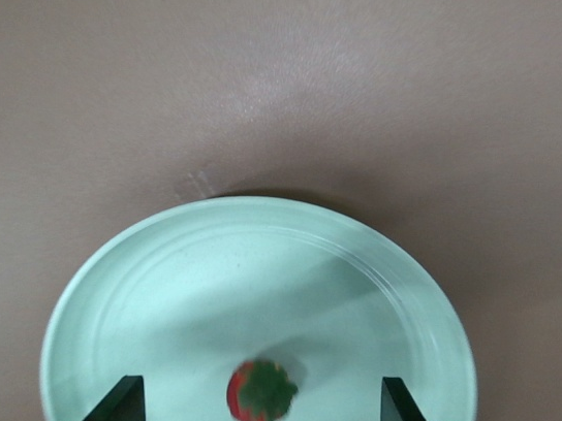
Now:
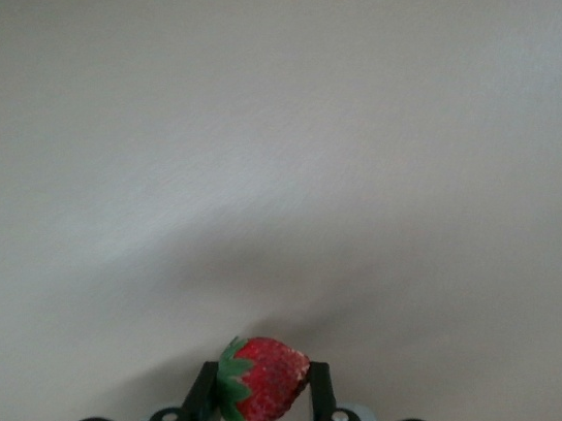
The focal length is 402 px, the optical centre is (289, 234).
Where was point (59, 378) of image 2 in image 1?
[480, 66]
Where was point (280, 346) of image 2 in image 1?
moved
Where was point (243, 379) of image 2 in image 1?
moved
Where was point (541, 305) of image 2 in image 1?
out of view
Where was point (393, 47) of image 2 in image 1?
out of view
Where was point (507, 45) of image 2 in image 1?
out of view
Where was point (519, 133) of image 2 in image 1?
out of view
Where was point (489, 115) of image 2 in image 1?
out of view
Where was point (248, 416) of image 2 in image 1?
moved
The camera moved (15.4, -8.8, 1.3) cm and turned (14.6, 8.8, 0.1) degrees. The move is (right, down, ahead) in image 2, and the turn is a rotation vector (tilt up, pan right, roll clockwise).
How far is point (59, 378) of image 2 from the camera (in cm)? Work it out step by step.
In image 1: (480, 66)
Lens distortion: small
Corrected for the turn = (480, 66) rotated by (-14.6, -8.8, -0.1) degrees = (399, 183)
Parallax in x = 399 - 59 = 340 px
Pixels from centre = 399 - 289 = 110 px
Depth = (focal length * move right - pixels from centre * move ahead) / parallax = (402 * 15.4 - 110 * 1.3) / 340 = (6190.8 - 143) / 340 = 6047.8 / 340 = 17.8 cm
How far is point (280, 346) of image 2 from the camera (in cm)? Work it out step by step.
In image 1: it moved, so can't triangulate
Depth by eye ~ 15.2 cm
